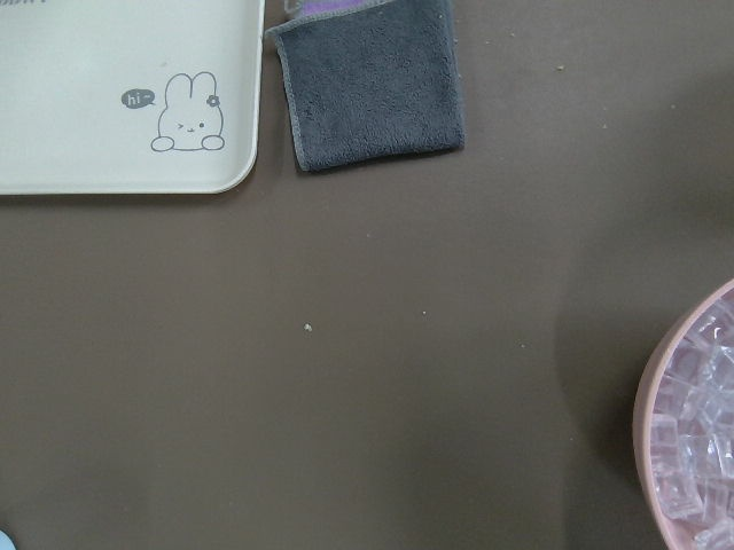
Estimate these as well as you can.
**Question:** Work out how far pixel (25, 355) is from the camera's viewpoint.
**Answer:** 0.412 m

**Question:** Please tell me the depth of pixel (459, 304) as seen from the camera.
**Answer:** 0.367 m

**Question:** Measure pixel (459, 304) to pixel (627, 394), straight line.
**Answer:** 0.123 m

